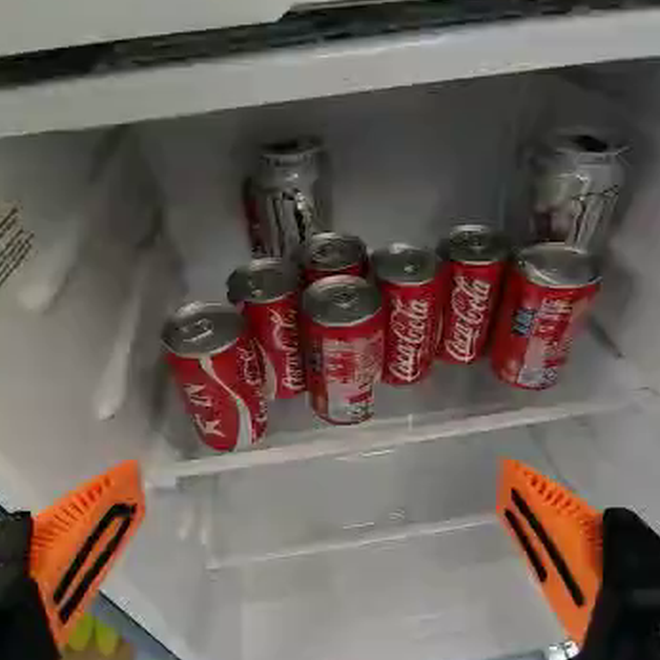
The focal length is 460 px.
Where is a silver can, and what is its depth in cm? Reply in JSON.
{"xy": [578, 166], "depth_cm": 31.2}
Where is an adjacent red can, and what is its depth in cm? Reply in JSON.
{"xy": [266, 287], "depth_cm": 32.0}
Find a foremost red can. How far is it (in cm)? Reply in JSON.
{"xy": [554, 281], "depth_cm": 29.9}
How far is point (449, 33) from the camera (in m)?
0.18
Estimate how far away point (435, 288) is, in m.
0.32
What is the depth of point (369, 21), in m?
0.18
